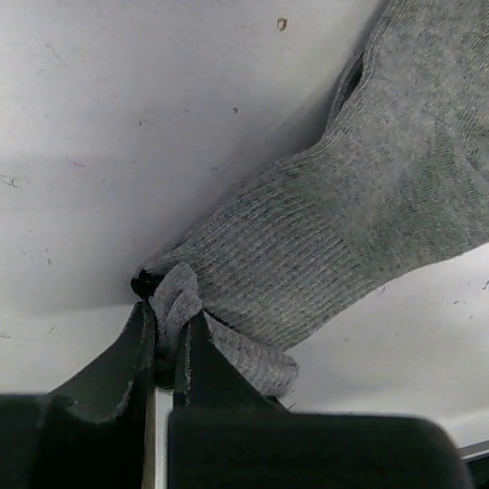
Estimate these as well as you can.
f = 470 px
Q: Tap the ribbed cuff on its right side, camera view. Does the ribbed cuff end up closer or farther, relative to the sock at [413, 172]?
A: farther
Q: If this photo were mirrored horizontally, which would appear on the right, the ribbed cuff or the sock at [413, 172]?
A: the ribbed cuff
